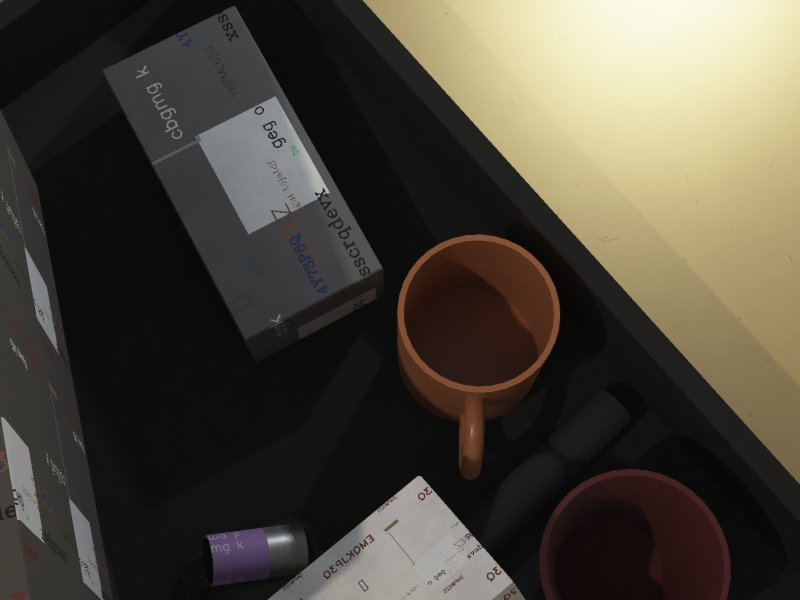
What's the depth of the surface at (160, 393) in this frame in meters?

0.723 m.

If you stretched a string from the surface at (358, 400) straight to the surface at (290, 350), how long would it be in meters?

0.048 m.

depth of the battery @ (255, 554)
(Unit: meters)

0.661 m.

